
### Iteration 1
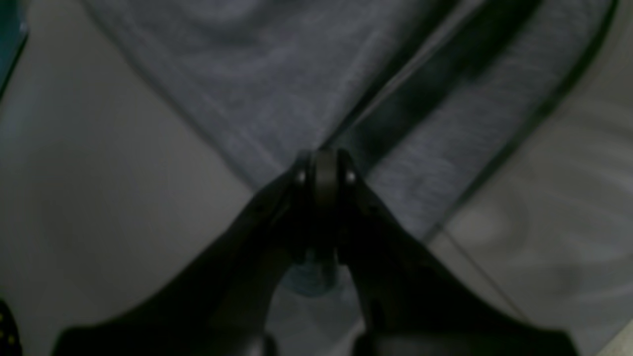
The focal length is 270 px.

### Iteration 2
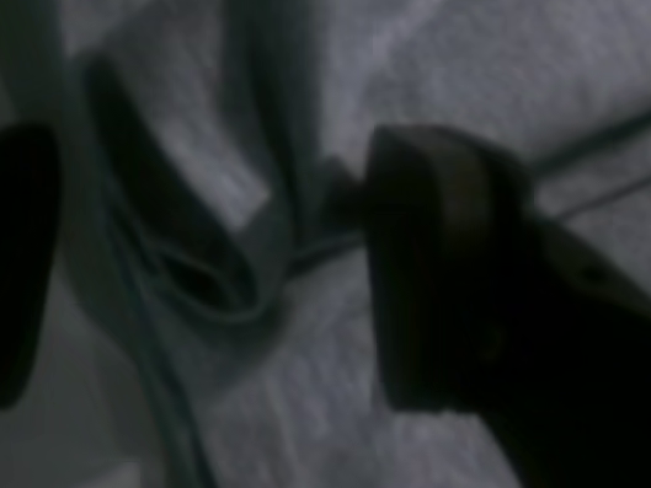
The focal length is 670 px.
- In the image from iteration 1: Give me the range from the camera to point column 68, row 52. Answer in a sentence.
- That's 26.0 cm.
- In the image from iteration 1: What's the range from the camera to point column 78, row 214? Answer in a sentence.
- It's 25.3 cm away.
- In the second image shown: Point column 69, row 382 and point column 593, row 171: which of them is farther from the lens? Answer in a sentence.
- That would be point column 593, row 171.
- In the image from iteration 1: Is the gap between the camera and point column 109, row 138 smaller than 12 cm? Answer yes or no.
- no
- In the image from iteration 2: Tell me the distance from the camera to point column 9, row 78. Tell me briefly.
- Around 13.1 cm.
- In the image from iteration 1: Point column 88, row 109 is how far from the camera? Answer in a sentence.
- It's 25.3 cm away.
